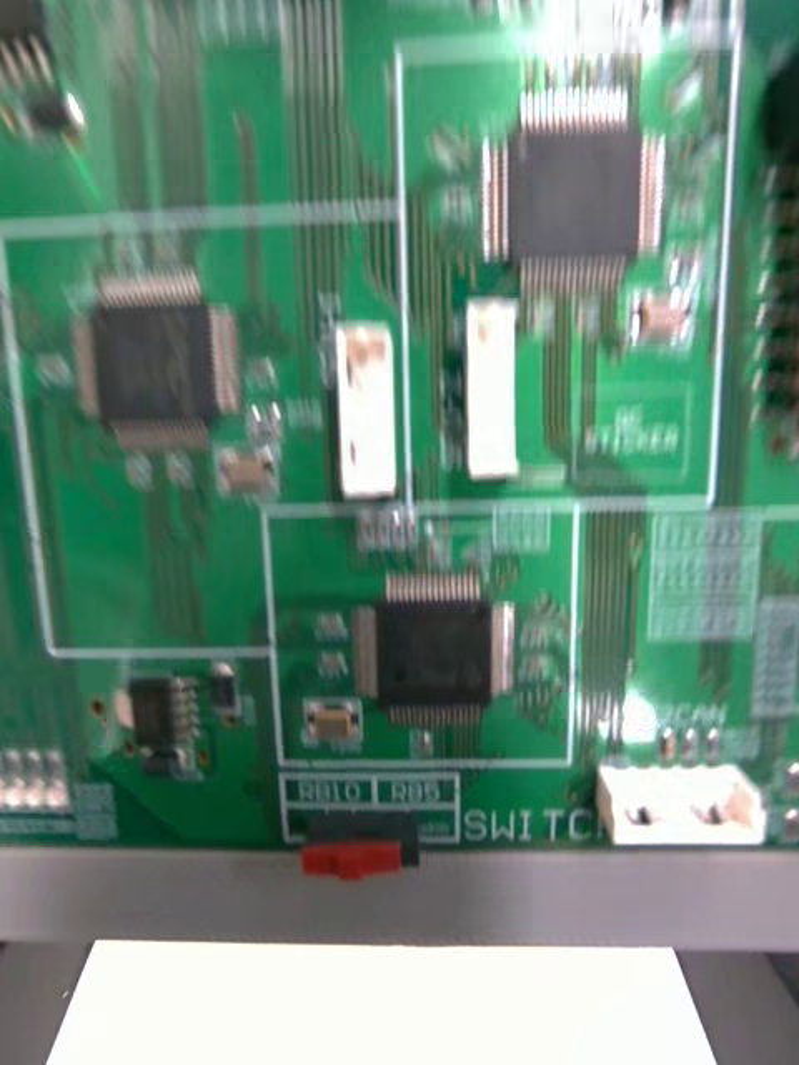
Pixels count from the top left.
[request] Give the true size of the small white connector at [684, 806] along its longest axis. I need it in cm. Leave out the unit.
[reply] 1.3
[request] At what distance from the camera does the small white connector at [684, 806] appear in cm? Leave out the unit.
[reply] 5.5
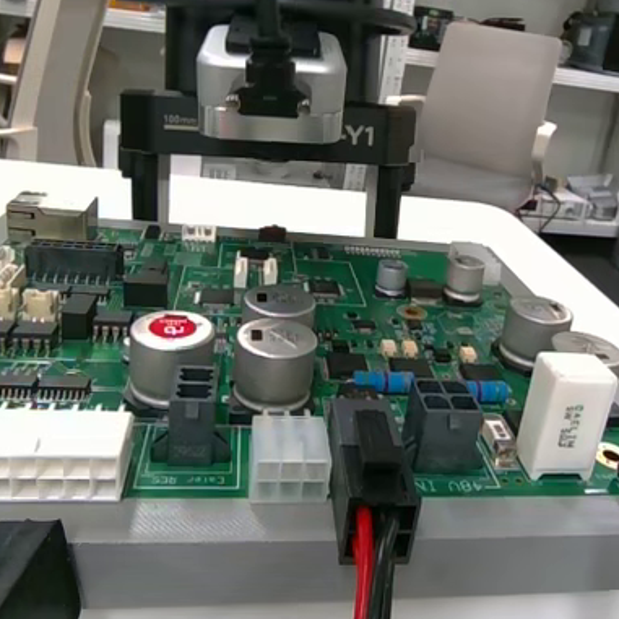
[request] Give the true size of the white block at [567, 413] along its longest axis. I need it in cm. Leave out the unit.
[reply] 2.6
[request] At what distance from the camera does the white block at [567, 413] appear in cm? Leave out the unit.
[reply] 12.6
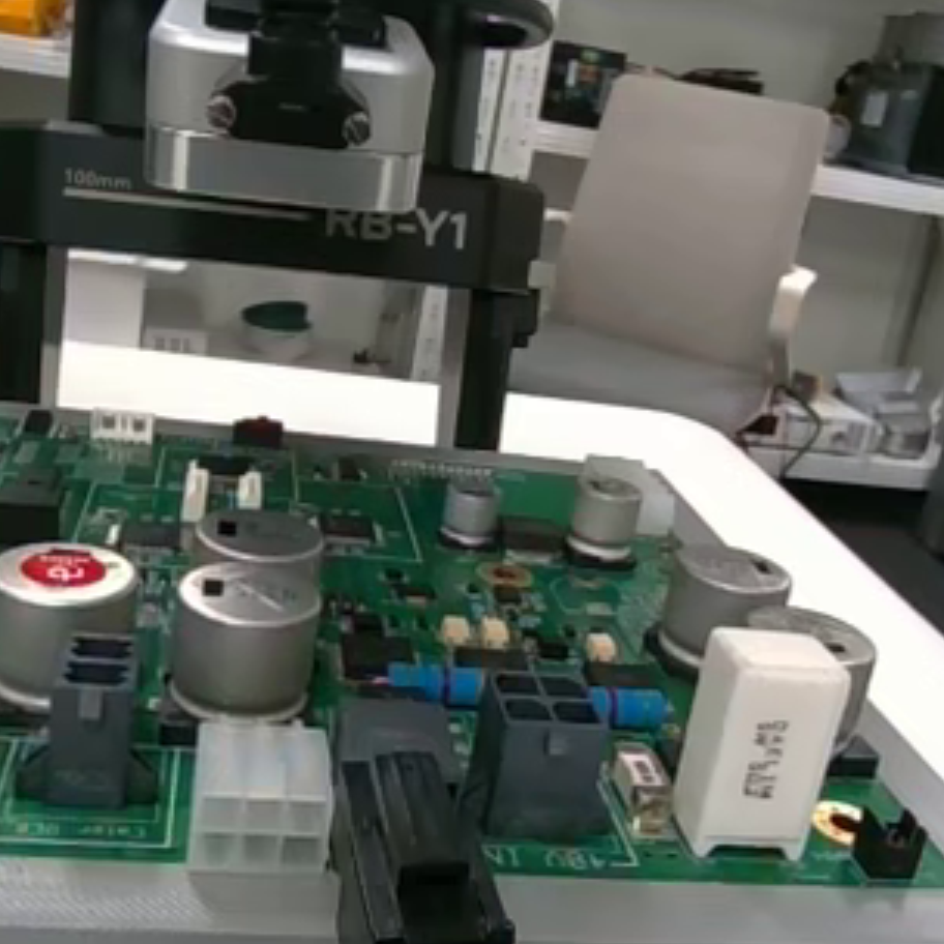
[request] At what distance from the camera does the board at [128, 836] appear in cm? Leave out the unit.
[reply] 12.8
